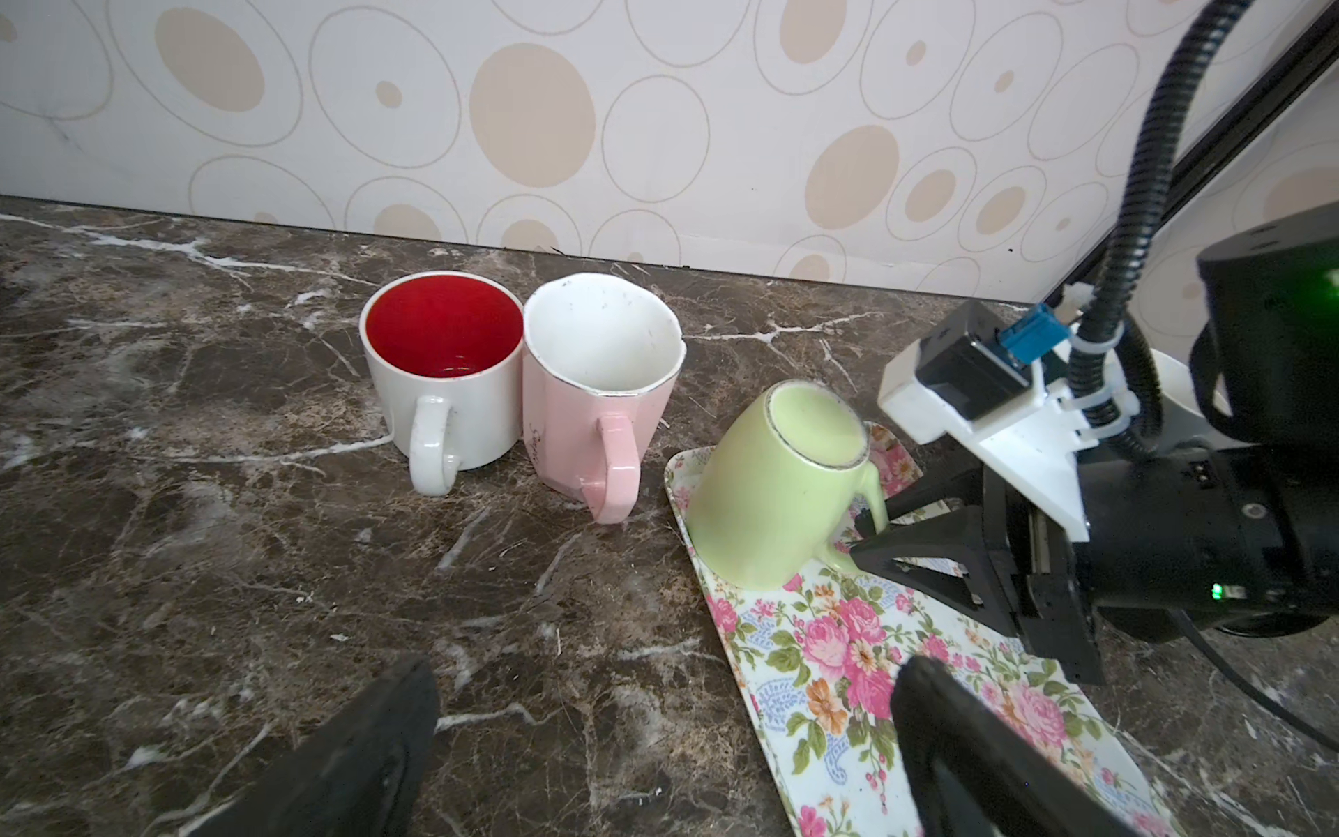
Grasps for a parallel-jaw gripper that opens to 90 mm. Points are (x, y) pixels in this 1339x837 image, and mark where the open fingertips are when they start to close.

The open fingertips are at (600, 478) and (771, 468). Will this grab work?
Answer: No

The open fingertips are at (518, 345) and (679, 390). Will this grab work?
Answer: Yes

